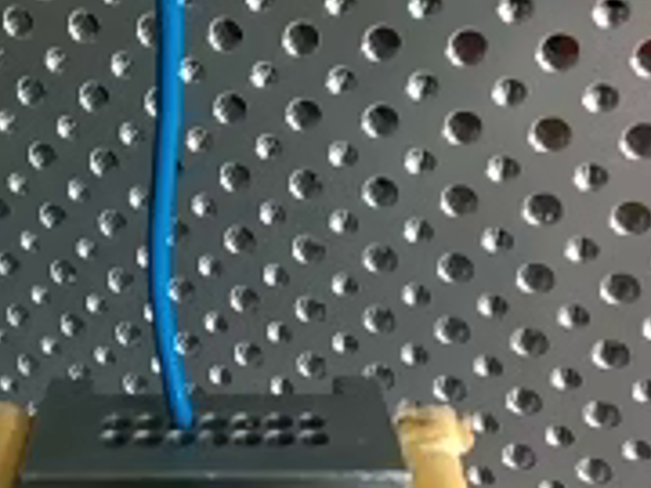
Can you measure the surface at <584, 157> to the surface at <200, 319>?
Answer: Approx. 122 mm.
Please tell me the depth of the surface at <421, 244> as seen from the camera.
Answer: Approx. 291 mm.
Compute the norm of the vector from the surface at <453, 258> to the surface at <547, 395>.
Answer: Approx. 47 mm.
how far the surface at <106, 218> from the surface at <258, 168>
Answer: Approx. 56 mm.
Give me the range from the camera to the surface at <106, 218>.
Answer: Approx. 320 mm.
